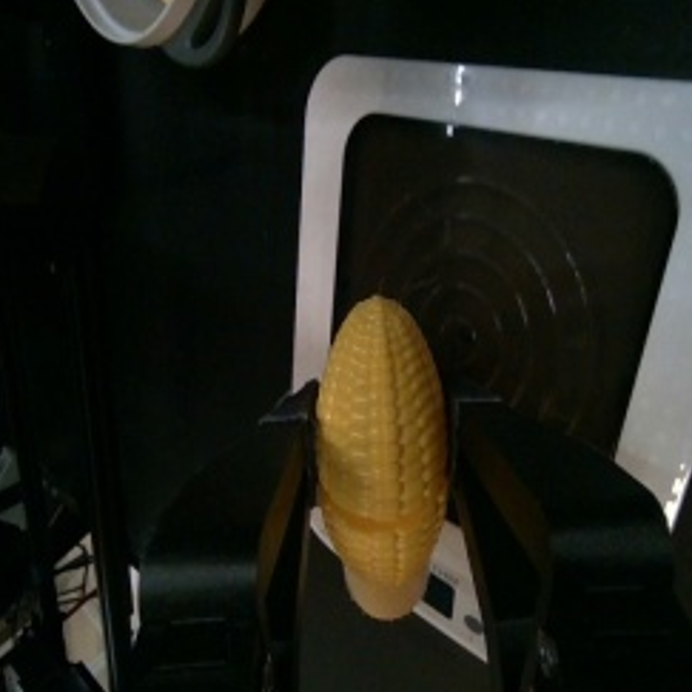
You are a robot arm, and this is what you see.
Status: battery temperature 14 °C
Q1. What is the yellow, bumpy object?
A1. It is a toy ear of corn.

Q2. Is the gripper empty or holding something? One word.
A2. Holding

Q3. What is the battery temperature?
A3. The battery temperature is 14 °C.

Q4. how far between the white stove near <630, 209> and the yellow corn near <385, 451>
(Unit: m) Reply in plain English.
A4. The distance separating the white stove near <630, 209> and the yellow corn near <385, 451> is roughly 0.091 m.

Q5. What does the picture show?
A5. A black gripper holds a yellow toy ear of corn above a white-framed appliance with a dark panel marked with rings.

